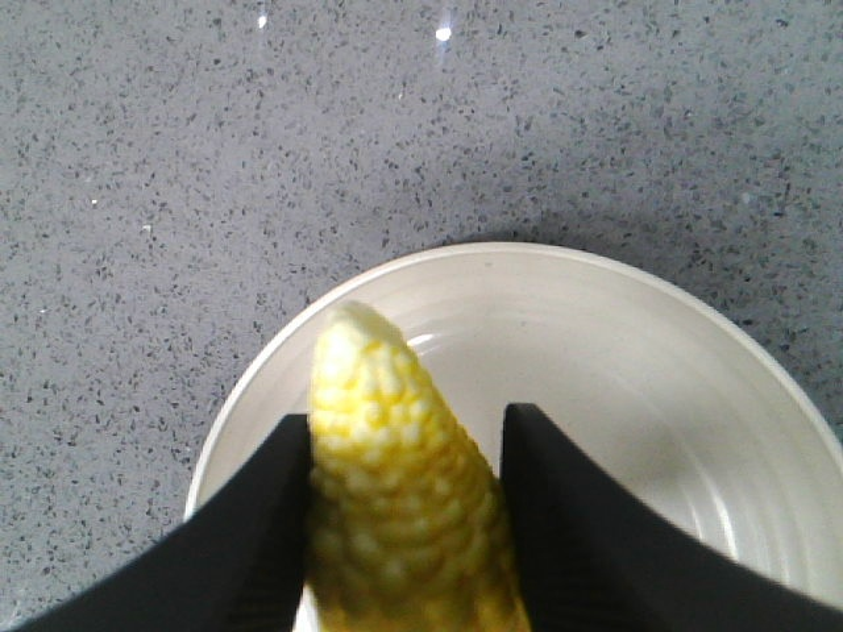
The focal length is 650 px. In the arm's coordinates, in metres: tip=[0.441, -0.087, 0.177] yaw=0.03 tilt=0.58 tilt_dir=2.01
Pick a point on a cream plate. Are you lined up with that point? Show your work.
Cream plate: at (651, 381)
Going straight down, the gripper lands at: (408, 451)
Error right in the image: about 0.053 m
Error up in the image: about 0.014 m
Image right, in the arm's axes = (cos(yaw), sin(yaw)) = (cos(0.03), sin(0.03)) = (1.000, 0.030)
Image up, in the arm's axes = (-sin(yaw), cos(yaw)) = (-0.030, 1.000)
Move = error right * image right + error up * image up = 0.053 * (1.000, 0.030) + 0.014 * (-0.030, 1.000) = (0.053, 0.016) m
New position = tip + move = (0.441, -0.087) + (0.053, 0.016) = (0.494, -0.071) m
Length of the move = sqrt(0.053^2 + 0.016^2) = 0.055 m
Lined up (within 0.02 m)? 0.055 >= 0.02, so no
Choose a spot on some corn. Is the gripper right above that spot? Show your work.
Corn: at (408, 527)
Going straight down, the gripper lands at: (408, 451)
Error right in the image: about 0.004 m
Error up in the image: about -0.010 m
Image right, in the arm's axes = (cos(yaw), sin(yaw)) = (cos(0.03), sin(0.03)) = (1.000, 0.030)
Image up, in the arm's axes = (-sin(yaw), cos(yaw)) = (-0.030, 1.000)
Move = error right * image right + error up * image up = 0.004 * (1.000, 0.030) + (-0.010) * (-0.030, 1.000) = (0.004, -0.010) m
New position = tip + move = (0.441, -0.087) + (0.004, -0.010) = (0.445, -0.097) m
Length of the move = sqrt(0.004^2 + (-0.010)^2) = 0.011 m
Lined up (within 0.02 m)? 0.011 < 0.02, so yes
